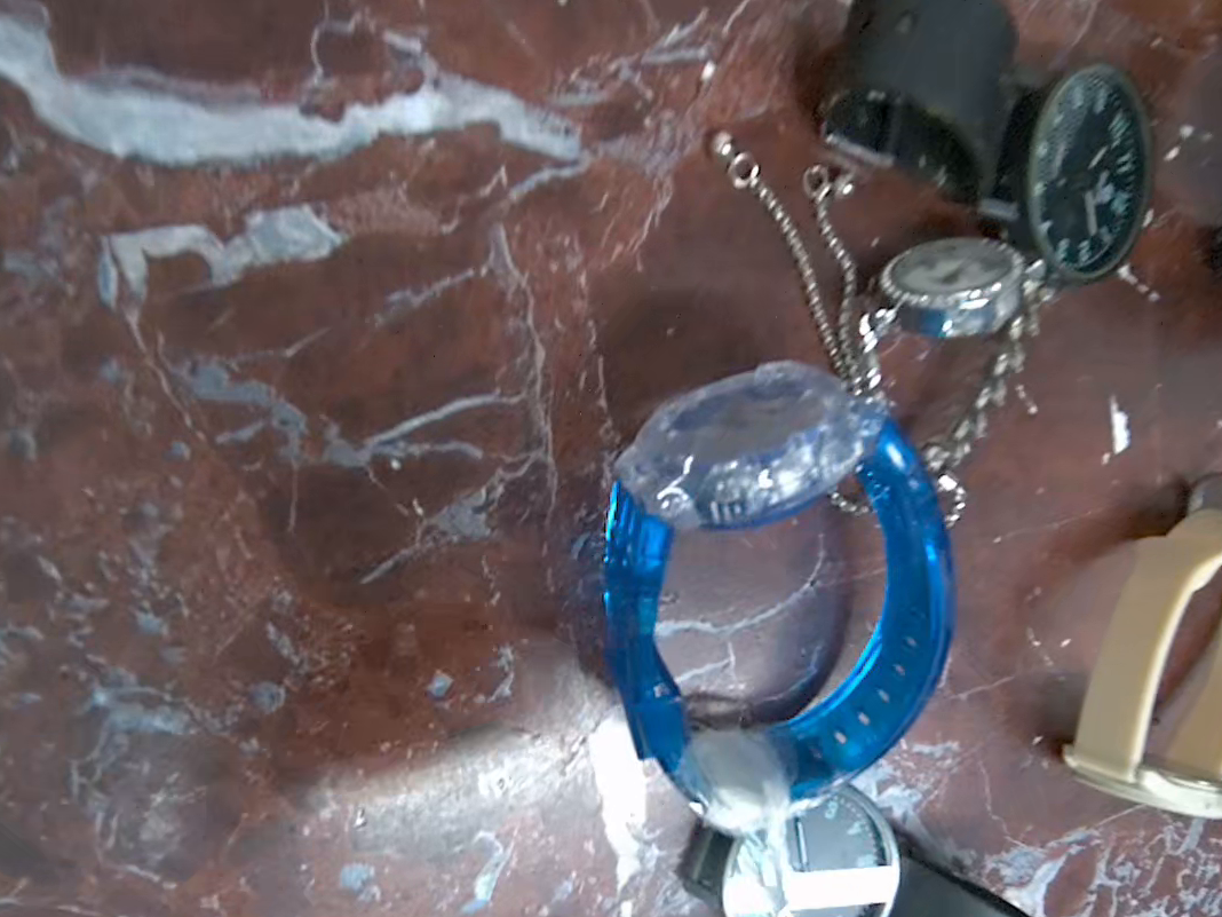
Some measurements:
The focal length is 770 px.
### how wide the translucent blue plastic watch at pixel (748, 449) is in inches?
2.6 inches

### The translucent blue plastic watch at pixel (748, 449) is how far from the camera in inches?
4.7 inches

